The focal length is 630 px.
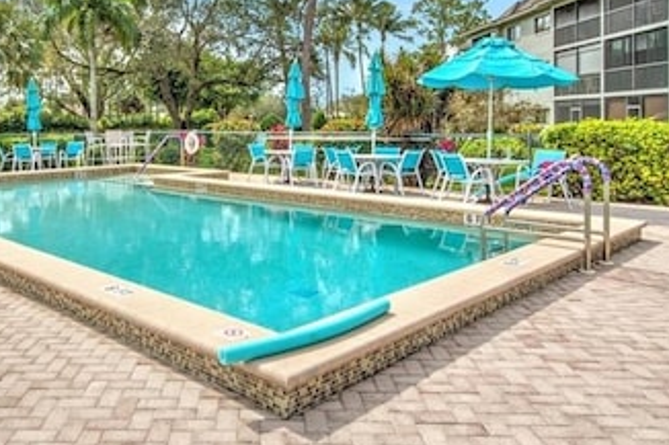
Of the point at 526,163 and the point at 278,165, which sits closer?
the point at 526,163

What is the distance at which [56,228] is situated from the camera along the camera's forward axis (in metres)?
8.97

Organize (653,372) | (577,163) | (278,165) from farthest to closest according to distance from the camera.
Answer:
(278,165) → (577,163) → (653,372)

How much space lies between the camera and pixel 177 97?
27.6 m

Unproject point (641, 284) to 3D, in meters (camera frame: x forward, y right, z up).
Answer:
(5.96, 2.51, -0.47)

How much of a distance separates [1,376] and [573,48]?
89.0ft

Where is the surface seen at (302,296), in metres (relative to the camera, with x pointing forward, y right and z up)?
(6.11, -0.34, -0.68)

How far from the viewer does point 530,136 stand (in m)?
11.4

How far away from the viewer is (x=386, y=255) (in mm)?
7805

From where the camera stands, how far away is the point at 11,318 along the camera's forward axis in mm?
4439

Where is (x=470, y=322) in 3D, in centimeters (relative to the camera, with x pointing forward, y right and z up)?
(482, 92, -68)

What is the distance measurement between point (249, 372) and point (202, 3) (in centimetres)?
2452

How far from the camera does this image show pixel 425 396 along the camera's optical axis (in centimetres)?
358

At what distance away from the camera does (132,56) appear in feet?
83.7

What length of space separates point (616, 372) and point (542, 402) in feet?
2.32

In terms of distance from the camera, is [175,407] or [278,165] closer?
[175,407]

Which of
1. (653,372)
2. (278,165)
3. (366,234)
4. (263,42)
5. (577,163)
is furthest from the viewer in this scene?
(263,42)

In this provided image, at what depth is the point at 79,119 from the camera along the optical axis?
2529 cm

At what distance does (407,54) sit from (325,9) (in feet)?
44.3

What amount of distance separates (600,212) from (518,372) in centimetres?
610

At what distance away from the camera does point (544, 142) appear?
11504 mm

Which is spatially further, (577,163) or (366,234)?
(366,234)

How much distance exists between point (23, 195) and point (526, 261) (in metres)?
10.2
